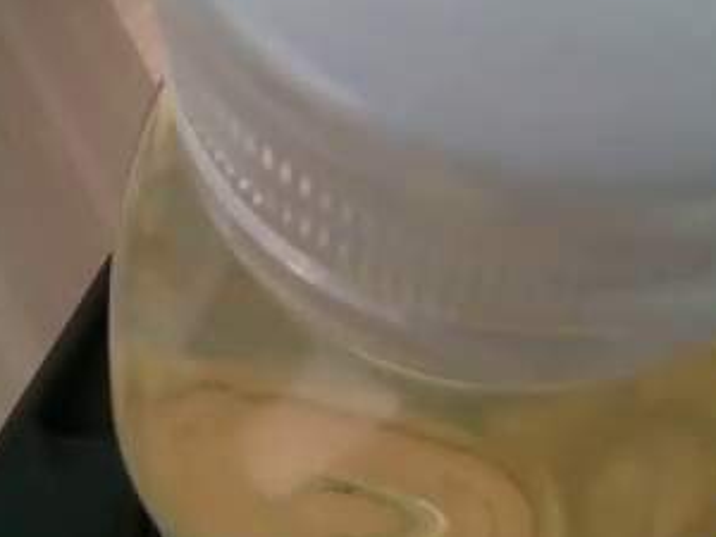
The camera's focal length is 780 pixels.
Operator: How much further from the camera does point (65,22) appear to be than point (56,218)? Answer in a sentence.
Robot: Seen from the camera, point (65,22) lies further off than point (56,218) by about 8.4cm.
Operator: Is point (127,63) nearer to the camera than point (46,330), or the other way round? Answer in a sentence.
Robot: In this photo, of point (46,330) and point (127,63), the one closer to the camera is point (46,330).
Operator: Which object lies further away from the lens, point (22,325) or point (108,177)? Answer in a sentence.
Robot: Between point (22,325) and point (108,177), the one lying at greater depth is point (108,177).
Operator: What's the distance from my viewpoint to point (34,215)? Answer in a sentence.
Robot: In this image, the depth of point (34,215) is roughly 44.5cm.
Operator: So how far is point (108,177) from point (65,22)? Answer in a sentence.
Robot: A straight line from point (108,177) to point (65,22) would be 12.8cm long.
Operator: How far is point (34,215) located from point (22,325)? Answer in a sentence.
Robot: The Euclidean distance from point (34,215) to point (22,325) measures 7.2cm.
